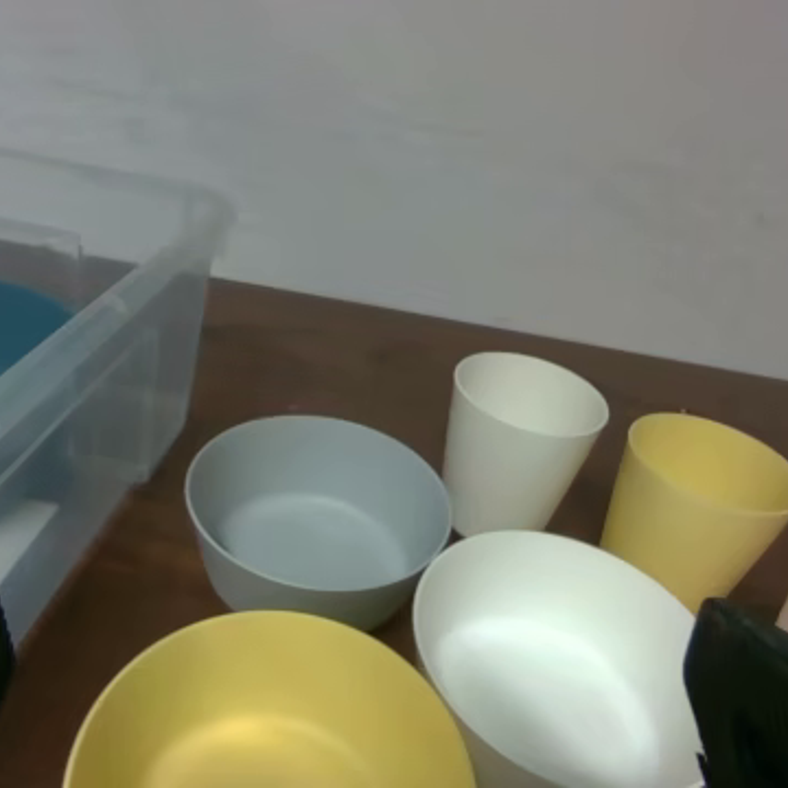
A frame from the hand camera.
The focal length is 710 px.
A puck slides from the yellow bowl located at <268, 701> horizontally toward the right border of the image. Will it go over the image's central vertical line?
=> yes
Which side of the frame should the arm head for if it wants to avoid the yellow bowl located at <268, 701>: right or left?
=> right
